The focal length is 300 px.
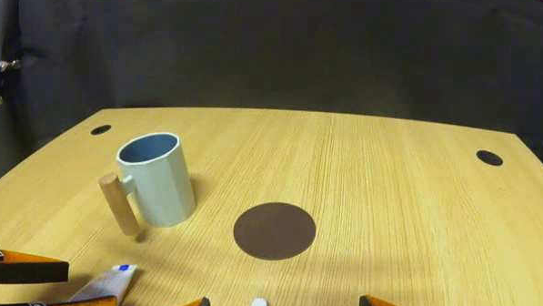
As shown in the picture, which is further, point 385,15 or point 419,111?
point 419,111

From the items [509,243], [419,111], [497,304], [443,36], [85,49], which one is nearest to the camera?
[497,304]

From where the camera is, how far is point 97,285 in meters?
0.207

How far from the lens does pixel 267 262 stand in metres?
0.252

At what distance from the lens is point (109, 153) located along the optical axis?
1.608 feet

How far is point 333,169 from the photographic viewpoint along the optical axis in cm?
39.3

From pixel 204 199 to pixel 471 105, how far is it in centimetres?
51.9

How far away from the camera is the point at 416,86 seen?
488 millimetres

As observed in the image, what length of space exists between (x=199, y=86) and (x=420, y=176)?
0.511m

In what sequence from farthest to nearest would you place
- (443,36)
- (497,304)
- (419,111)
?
(419,111) > (443,36) > (497,304)

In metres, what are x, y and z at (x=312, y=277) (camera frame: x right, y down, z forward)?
(0.036, 0.124, 0.234)

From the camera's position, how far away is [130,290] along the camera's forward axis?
0.223 meters

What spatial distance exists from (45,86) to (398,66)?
2.843ft

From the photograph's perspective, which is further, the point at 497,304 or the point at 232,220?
the point at 232,220

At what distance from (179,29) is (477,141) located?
65.5 centimetres

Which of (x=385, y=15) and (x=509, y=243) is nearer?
(x=509, y=243)

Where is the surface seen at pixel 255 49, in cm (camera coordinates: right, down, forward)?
(-3.4, -23.6, 55.1)

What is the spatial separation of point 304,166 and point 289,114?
21.6 centimetres

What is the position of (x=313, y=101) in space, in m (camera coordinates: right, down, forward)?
(0.085, -0.121, 0.587)

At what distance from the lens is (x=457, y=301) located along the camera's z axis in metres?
0.184

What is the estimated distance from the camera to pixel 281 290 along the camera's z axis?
22.2 centimetres

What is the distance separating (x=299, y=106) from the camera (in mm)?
603

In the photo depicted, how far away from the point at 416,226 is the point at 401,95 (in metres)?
0.332
